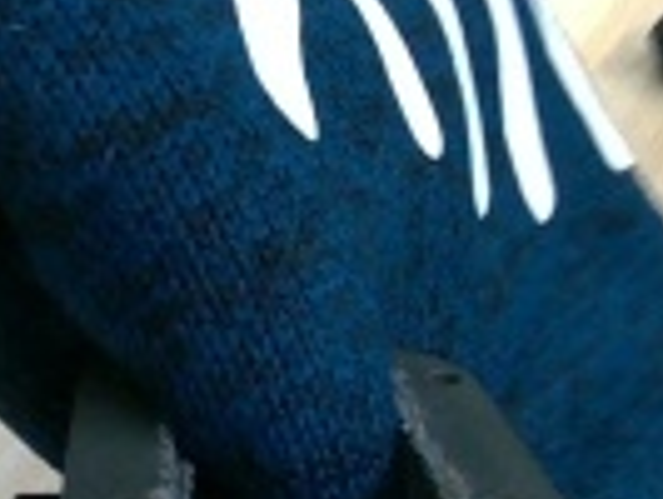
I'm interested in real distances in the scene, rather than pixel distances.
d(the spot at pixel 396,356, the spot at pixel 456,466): 24 mm
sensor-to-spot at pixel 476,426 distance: 92 mm
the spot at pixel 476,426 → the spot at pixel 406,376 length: 11 mm
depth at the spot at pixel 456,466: 84 mm
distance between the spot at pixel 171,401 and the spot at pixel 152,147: 21 mm
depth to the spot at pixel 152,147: 89 mm
